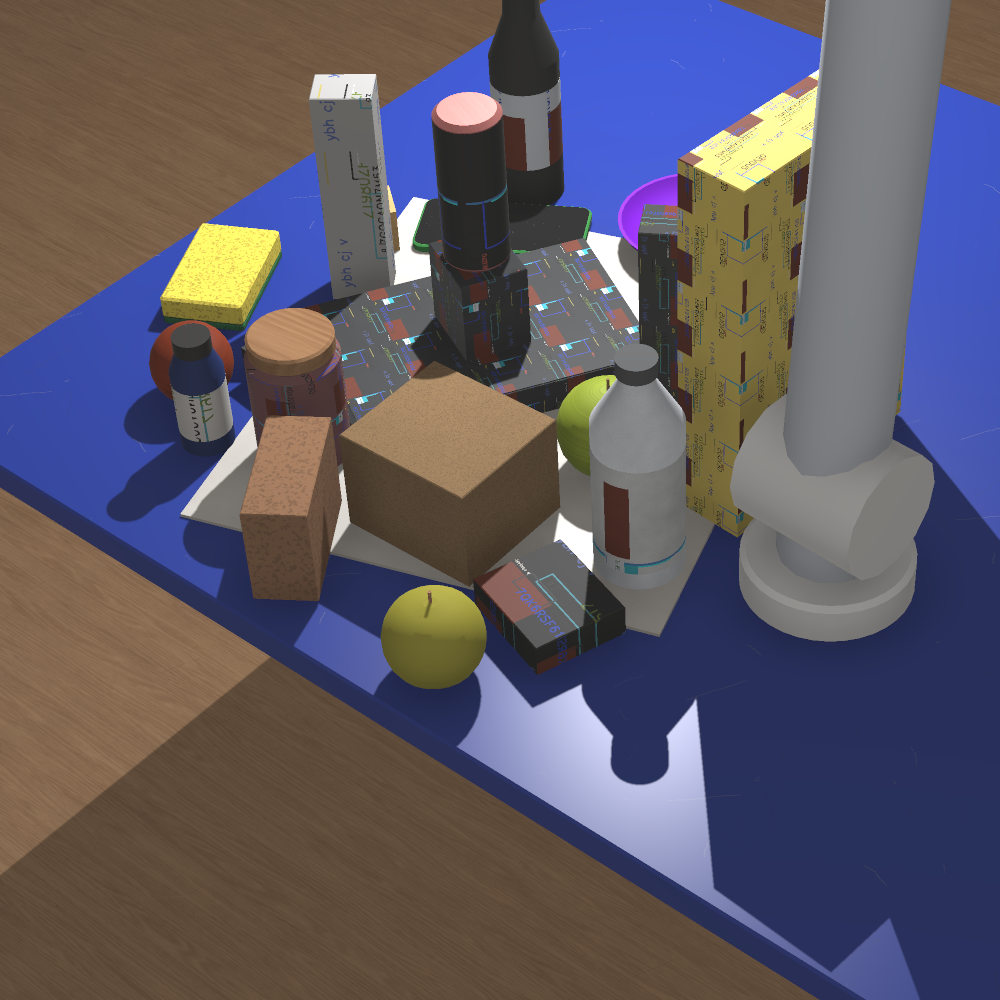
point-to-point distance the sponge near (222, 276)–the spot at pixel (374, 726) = 0.81 metres
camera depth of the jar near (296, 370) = 1.75 metres
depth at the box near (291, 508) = 1.67 metres
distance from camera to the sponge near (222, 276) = 1.98 metres
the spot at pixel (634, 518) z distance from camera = 1.67 metres
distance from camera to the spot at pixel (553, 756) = 1.60 metres
